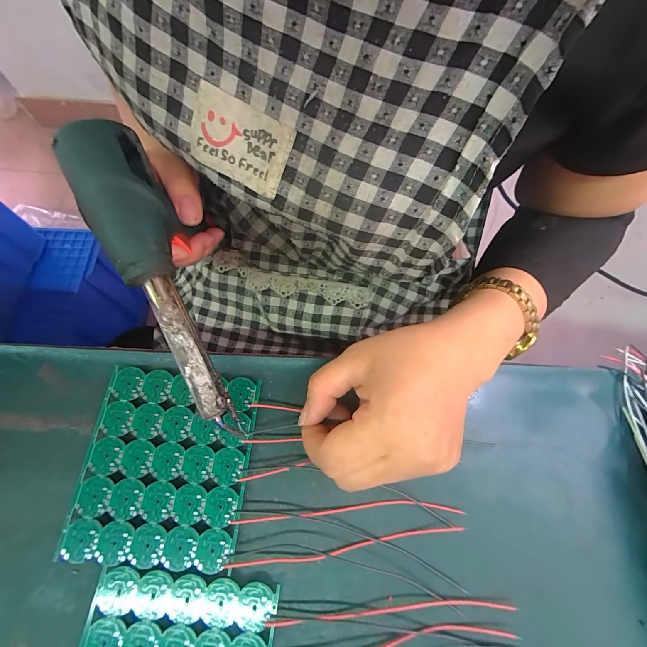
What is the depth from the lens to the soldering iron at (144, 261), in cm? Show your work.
Edges: (73, 122), (244, 436)
True span across the line of sight ~ 19.7 cm
Span in the image = sqrt((244 - 73)**2 + (436 - 122)**2) = 358 px
Focal length ~ 310 px
Distance = focal length * true span / span in the image = 310 * 19.7 / 358 = 17.1 cm
